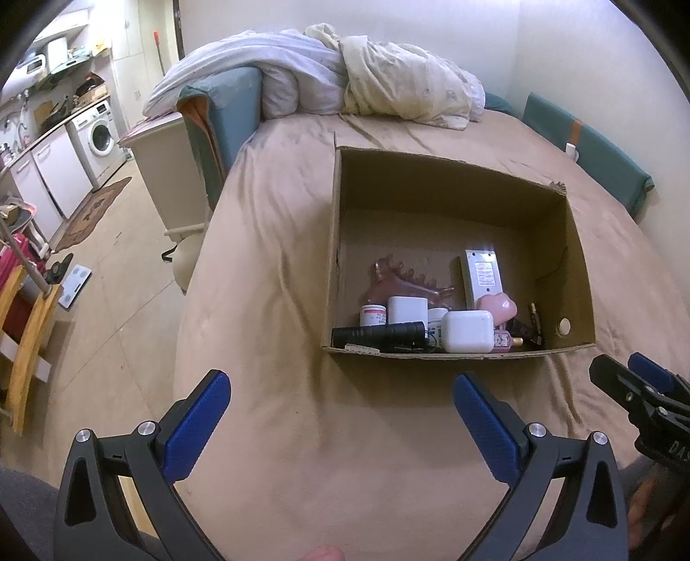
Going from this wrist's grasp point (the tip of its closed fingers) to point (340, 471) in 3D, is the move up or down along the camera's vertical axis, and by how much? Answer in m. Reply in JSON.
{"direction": "down", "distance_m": 0.122}

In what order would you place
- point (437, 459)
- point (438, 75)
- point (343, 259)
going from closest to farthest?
point (437, 459) < point (343, 259) < point (438, 75)

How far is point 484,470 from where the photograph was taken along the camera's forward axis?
190 millimetres

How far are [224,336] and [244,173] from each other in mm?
363

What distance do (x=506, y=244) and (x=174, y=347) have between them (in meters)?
0.95

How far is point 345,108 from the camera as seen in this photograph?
79.6cm

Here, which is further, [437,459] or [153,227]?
[153,227]

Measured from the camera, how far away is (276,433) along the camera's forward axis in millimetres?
217

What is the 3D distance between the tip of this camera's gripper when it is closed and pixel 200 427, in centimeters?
7.5

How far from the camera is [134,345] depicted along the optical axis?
2.455 ft

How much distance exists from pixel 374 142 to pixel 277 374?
25.59 inches

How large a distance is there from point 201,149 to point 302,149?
0.793 ft

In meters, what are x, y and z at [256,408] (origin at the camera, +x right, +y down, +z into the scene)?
(-0.083, 0.111, 0.230)

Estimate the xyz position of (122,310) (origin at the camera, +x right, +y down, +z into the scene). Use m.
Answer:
(-0.917, 0.071, 0.826)

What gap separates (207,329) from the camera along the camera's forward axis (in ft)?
0.92

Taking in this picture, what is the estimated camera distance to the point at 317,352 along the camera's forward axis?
268 millimetres

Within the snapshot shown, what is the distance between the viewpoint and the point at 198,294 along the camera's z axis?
0.31 meters

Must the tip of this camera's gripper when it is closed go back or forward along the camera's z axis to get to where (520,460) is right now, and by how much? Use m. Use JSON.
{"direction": "back", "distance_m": 0.078}

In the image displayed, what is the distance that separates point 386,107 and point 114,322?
1.34m

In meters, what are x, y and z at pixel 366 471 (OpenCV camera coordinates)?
(0.022, 0.157, 0.198)

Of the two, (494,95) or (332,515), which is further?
(494,95)

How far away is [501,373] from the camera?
25.2cm

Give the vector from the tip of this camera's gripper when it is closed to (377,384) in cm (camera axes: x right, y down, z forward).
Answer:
(3.4, 5.4, 11.8)

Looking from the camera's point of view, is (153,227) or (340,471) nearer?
(340,471)

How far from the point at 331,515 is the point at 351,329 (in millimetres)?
177

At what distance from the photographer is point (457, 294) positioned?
29.2 cm

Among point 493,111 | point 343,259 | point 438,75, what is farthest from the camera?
point 493,111
